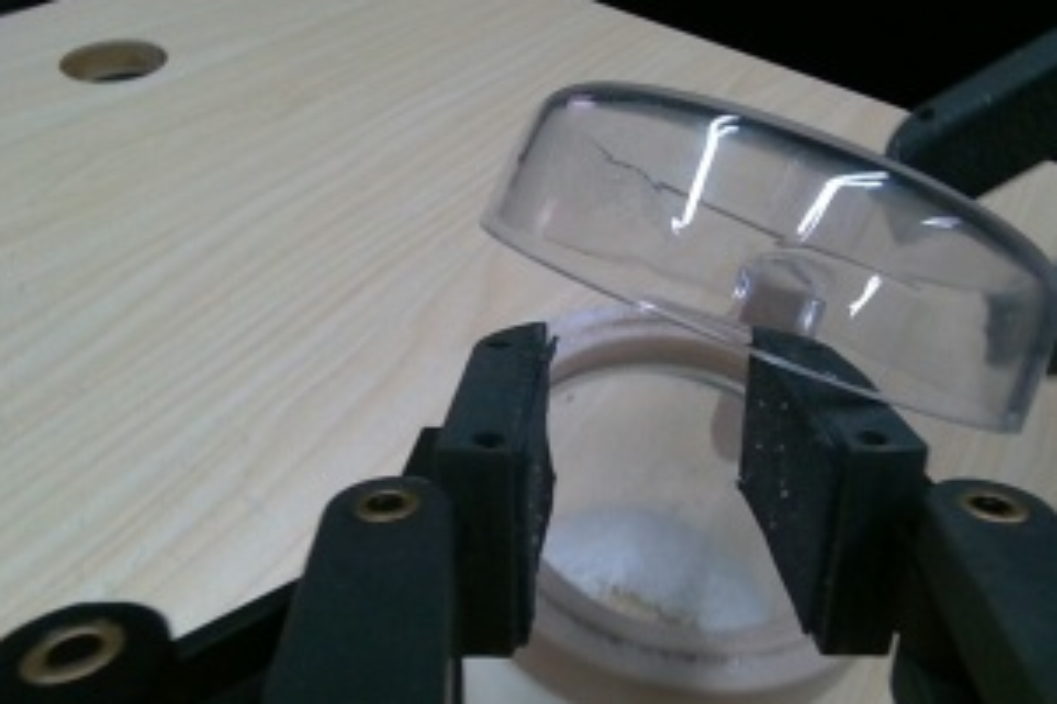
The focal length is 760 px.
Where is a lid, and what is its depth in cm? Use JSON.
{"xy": [719, 215], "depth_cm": 8.7}
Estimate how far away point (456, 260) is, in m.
0.304
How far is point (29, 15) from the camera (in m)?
0.414
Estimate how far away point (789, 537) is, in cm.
9.1
